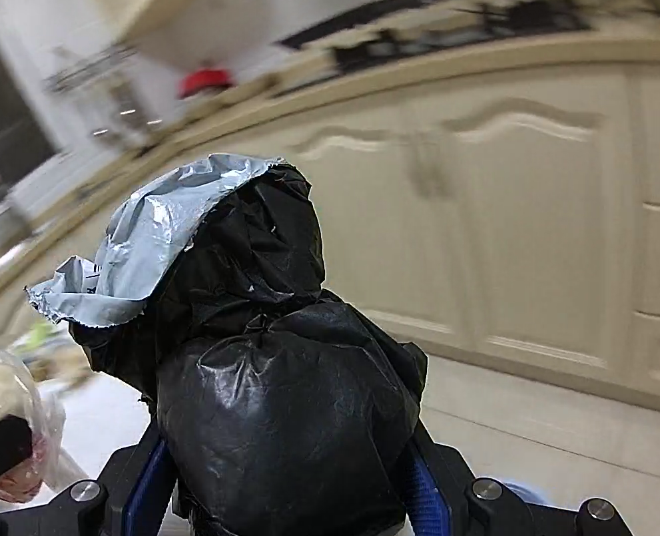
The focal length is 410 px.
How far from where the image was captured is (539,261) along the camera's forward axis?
0.674 m

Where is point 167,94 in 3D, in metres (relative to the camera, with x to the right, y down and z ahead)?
(-0.671, -0.762, 1.556)

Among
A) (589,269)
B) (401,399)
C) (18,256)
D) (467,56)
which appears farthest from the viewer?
(18,256)

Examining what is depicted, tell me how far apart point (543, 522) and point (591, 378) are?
2.886 feet

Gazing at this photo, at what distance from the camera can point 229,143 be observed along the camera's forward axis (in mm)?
995

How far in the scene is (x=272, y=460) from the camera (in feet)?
0.243

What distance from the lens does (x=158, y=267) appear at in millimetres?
91

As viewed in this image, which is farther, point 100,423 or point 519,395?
point 519,395

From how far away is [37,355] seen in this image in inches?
14.66

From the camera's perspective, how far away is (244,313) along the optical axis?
9.9 cm

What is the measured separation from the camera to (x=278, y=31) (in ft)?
4.187

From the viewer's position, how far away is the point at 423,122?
0.647 metres

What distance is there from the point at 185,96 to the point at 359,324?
171.2cm

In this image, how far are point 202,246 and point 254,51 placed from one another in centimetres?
155.3

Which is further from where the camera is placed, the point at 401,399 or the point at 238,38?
the point at 238,38

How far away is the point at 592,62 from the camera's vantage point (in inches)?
16.02

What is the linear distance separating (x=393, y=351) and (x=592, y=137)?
55.9cm

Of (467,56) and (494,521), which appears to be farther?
(467,56)

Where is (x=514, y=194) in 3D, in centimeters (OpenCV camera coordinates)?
(30.7, -12.5, 62.8)

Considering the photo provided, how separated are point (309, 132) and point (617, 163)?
1.914 ft

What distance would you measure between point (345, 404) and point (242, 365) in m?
0.023

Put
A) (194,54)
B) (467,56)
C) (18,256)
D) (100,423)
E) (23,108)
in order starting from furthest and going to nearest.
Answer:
(194,54)
(23,108)
(18,256)
(467,56)
(100,423)

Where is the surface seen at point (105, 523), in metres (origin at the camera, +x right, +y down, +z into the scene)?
(-0.042, 0.048, 0.058)
